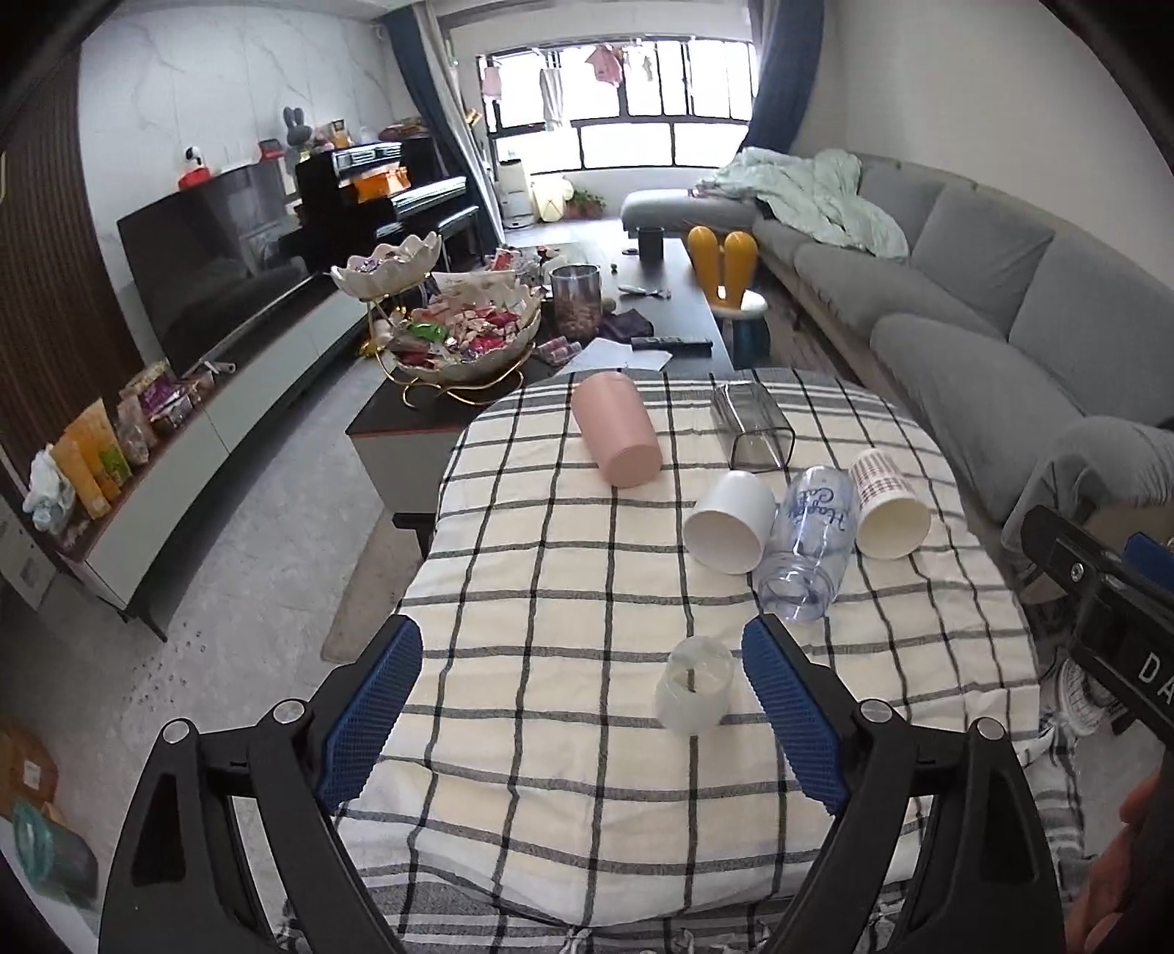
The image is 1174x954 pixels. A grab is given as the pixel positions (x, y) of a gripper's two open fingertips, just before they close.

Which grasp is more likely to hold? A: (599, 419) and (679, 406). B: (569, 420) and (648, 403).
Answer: B

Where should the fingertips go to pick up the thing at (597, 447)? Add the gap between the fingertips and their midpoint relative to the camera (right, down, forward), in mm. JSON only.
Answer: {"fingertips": [[573, 437], [657, 420]], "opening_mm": 87, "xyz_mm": [34, -70, 441]}

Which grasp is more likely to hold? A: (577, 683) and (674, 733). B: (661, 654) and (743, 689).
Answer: B

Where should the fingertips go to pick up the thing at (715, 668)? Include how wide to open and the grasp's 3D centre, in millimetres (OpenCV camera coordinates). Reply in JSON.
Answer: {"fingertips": [[652, 665], [742, 707]], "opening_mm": 70, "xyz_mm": [78, 127, 280]}

